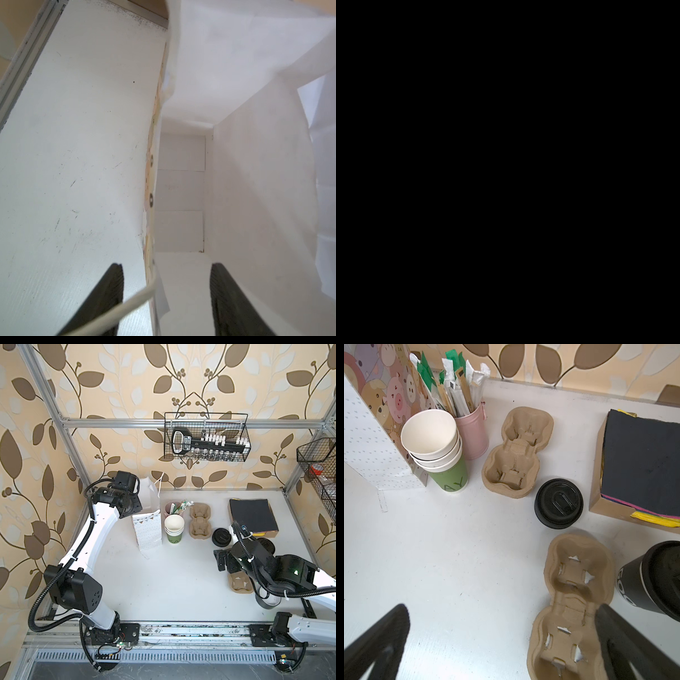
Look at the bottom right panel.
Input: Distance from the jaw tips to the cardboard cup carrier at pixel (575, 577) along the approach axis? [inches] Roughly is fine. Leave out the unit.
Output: 7
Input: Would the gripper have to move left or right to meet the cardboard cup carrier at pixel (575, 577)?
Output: right
